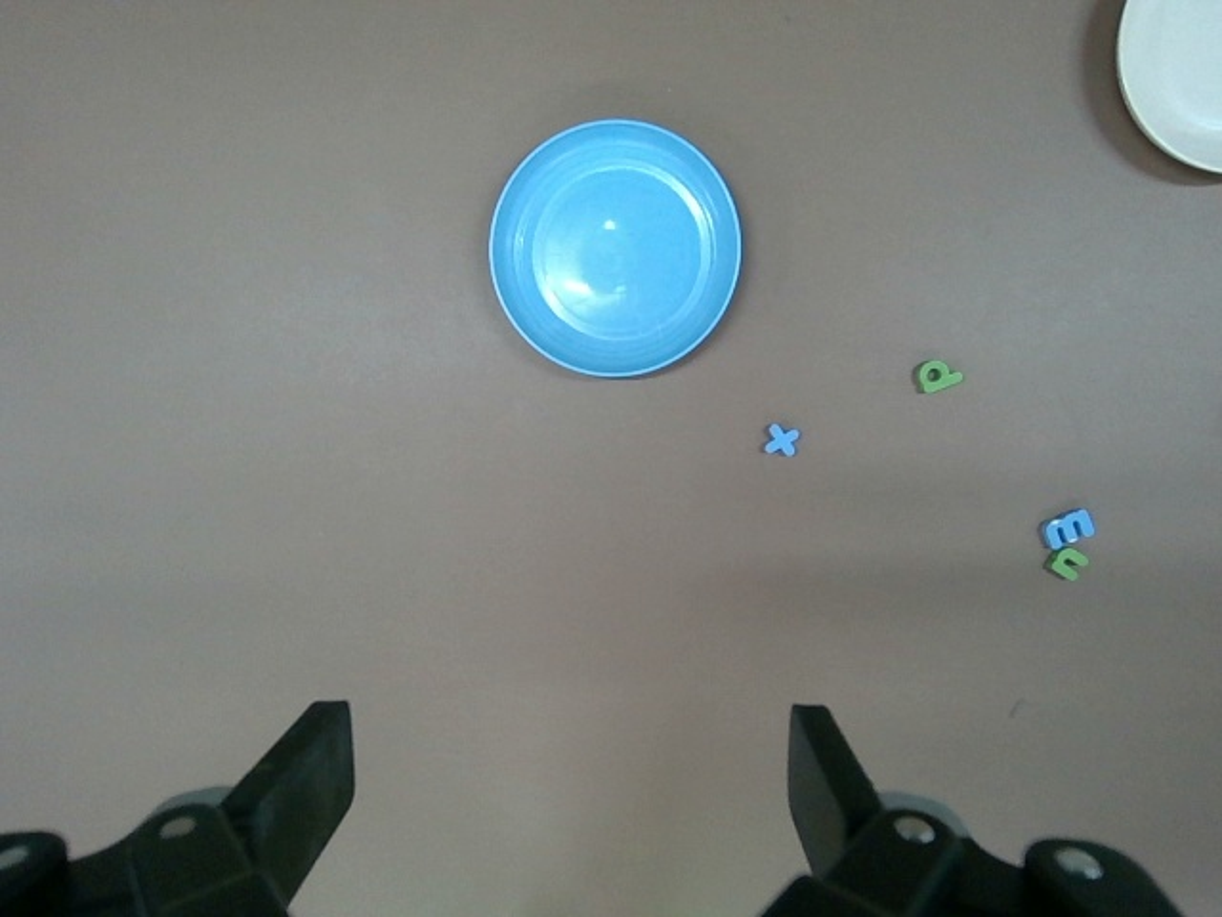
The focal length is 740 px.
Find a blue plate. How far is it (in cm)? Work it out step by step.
Pixel: (615, 251)
Opposite edges: (615, 119), (615, 377)
Size in the image = 377 - 119 = 258 px
Actual size ≈ 20.0 cm
Depth = focal length × actual size / size in the image = 740 × 20.0 / 258 = 57.4 cm
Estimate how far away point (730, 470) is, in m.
0.620
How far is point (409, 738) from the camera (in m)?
0.658
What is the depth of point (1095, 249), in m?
0.588
